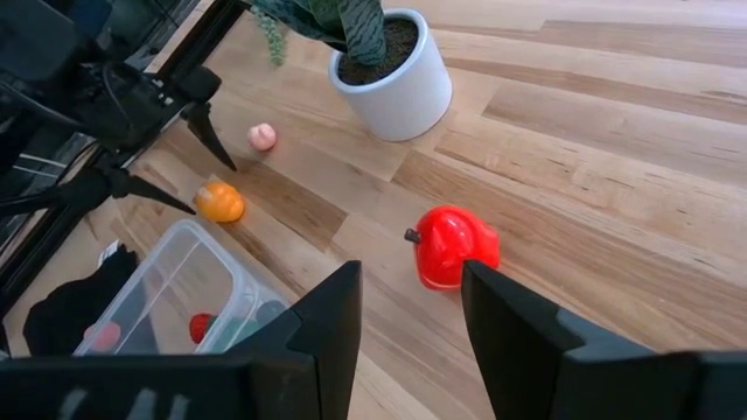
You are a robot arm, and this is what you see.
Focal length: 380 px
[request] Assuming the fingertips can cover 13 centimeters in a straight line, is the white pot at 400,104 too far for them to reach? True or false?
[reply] True.
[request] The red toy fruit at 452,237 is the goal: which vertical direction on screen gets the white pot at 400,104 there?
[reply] Down.
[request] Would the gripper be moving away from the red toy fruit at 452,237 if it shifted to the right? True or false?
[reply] False.
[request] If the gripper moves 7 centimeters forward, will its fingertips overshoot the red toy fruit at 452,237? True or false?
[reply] False.
